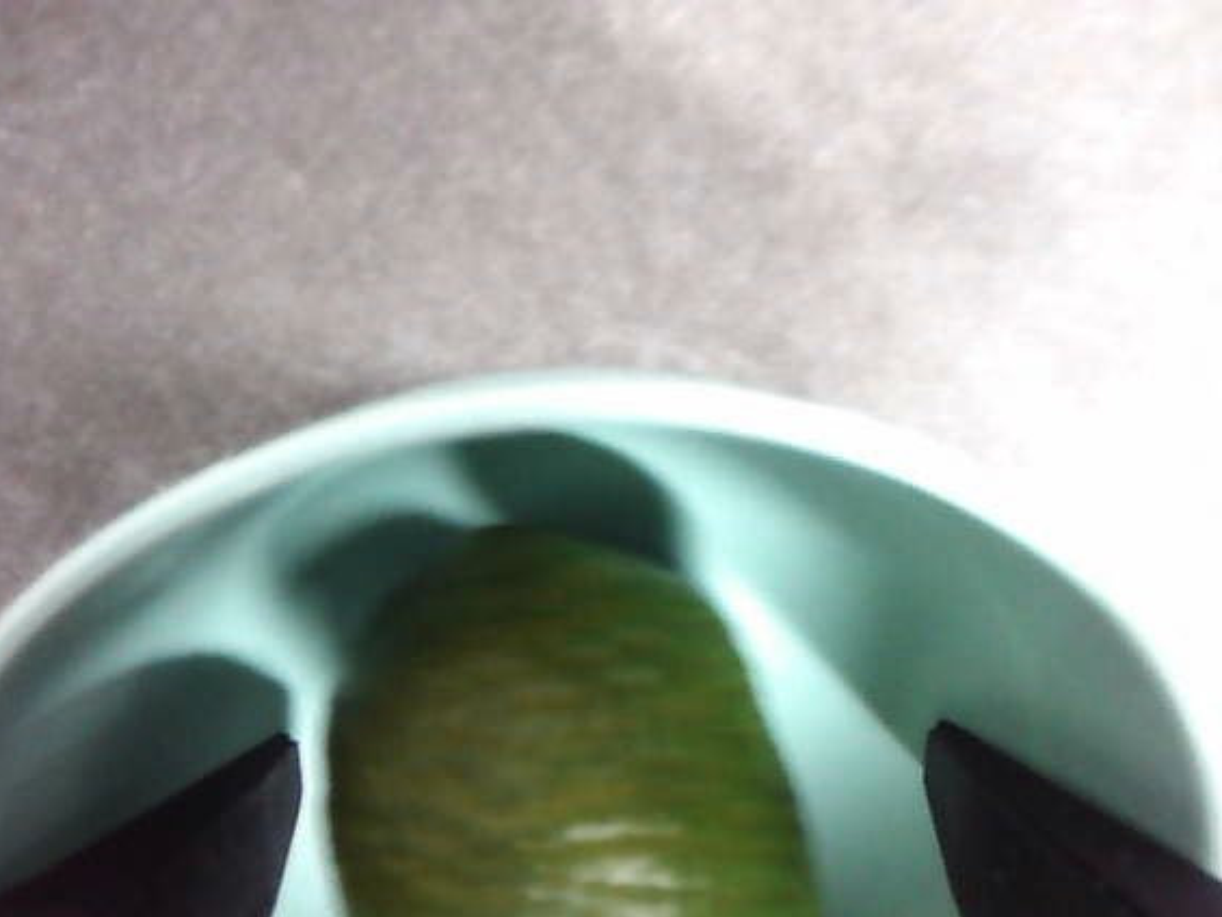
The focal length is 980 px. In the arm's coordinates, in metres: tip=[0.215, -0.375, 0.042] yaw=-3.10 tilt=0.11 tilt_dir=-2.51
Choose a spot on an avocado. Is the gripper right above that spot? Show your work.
Avocado: at (569, 814)
Going straight down, the gripper lands at: (625, 755)
Offset right in the image ~ -0.008 m
Offset up in the image ~ 0.009 m (measured parallel to the ground, though from here the point appears below the landing spot)
Image right, in the arm's axes = (cos(yaw), sin(yaw)) = (cos(-3.10), sin(-3.10)) = (-0.999, -0.042)
Image up, in the arm's axes = (-sin(yaw), cos(yaw)) = (0.042, -0.999)
Move = offset right * image right + offset up * image up = -0.008 * (-0.999, -0.042) + 0.009 * (0.042, -0.999) = (0.008, -0.009) m
Target = tip + move = (0.215, -0.375) + (0.008, -0.009) = (0.223, -0.384) m
Length of the move = sqrt(0.008**2 + (-0.009)**2) = 0.012 m
Lined up (within 0.02 m)? 0.012 < 0.02, so yes
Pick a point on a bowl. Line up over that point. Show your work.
Bowl: at (169, 539)
Going straight down, the gripper lands at: (625, 755)
Offset right in the image ~ -0.053 m
Offset up in the image ~ 0.028 m
Image right, in the arm's axes = (cos(yaw), sin(yaw)) = (cos(-3.10), sin(-3.10)) = (-0.999, -0.042)
Image up, in the arm's axes = (-sin(yaw), cos(yaw)) = (0.042, -0.999)
Move = offset right * image right + offset up * image up = -0.053 * (-0.999, -0.042) + 0.028 * (0.042, -0.999) = (0.054, -0.026) m
Target = tip + move = (0.215, -0.375) + (0.054, -0.026) = (0.269, -0.401) m
Length of the move = sqrt(0.054**2 + (-0.026)**2) = 0.060 m
Lined up to begin with (within 0.02 m)? 0.060 >= 0.02, so no
